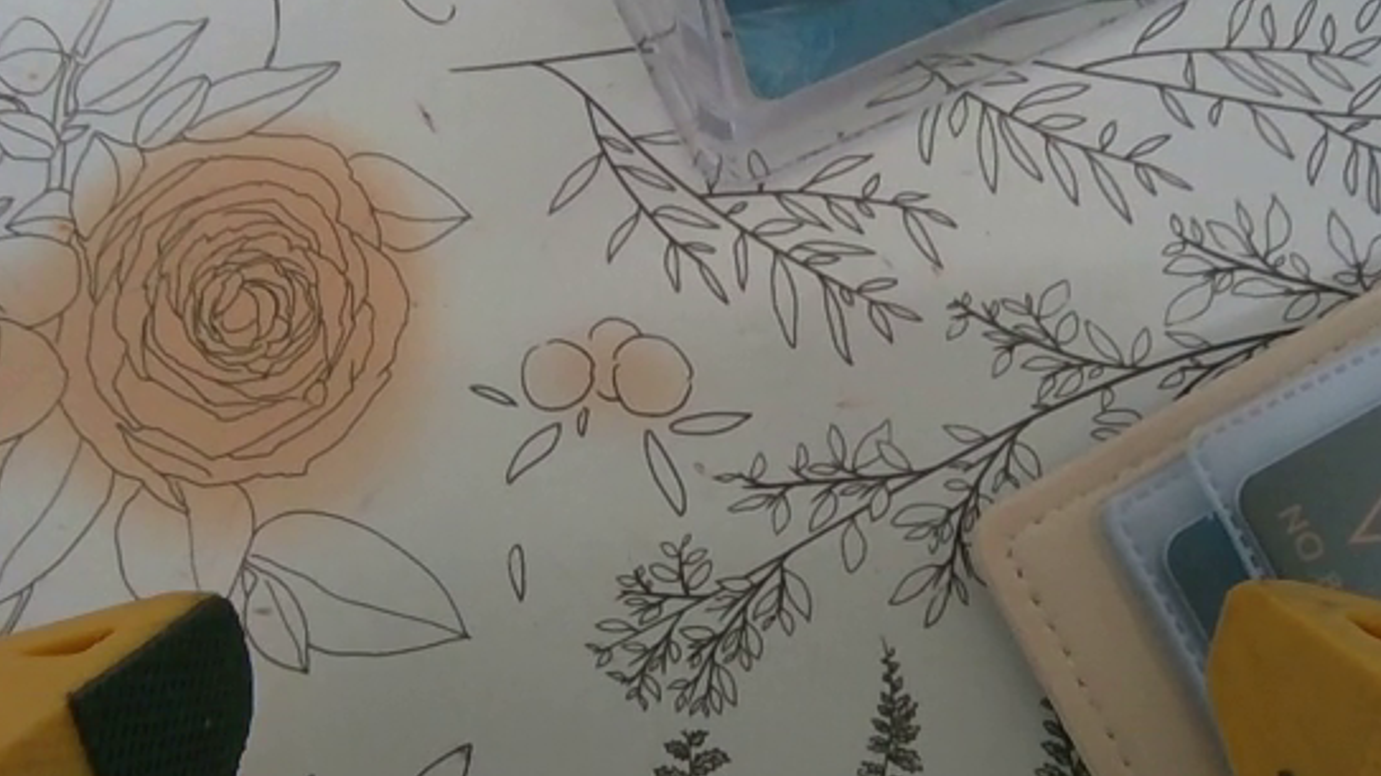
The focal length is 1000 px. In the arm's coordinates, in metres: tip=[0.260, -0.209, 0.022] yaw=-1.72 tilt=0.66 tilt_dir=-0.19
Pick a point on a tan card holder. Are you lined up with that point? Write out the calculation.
Tan card holder: at (1117, 690)
Going straight down, the gripper lands at: (720, 617)
Error right in the picture ≈ 0.043 m
Error up in the picture ≈ -0.008 m
Picture right, in the arm's axes = (cos(yaw), sin(yaw)) = (cos(-1.72), sin(-1.72)) = (-0.149, -0.989)
Picture up, in the arm's axes = (-sin(yaw), cos(yaw)) = (0.989, -0.149)
Move = error right * picture right + error up * picture up = 0.043 * (-0.149, -0.989) + (-0.008) * (0.989, -0.149) = (-0.014, -0.041) m
Target = tip + move = (0.260, -0.209) + (-0.014, -0.041) = (0.246, -0.250) m
Length of the move = sqrt((-0.014)^2 + (-0.041)^2) = 0.043 m
Lined up (within 0.02 m)? 0.043 >= 0.02, so no
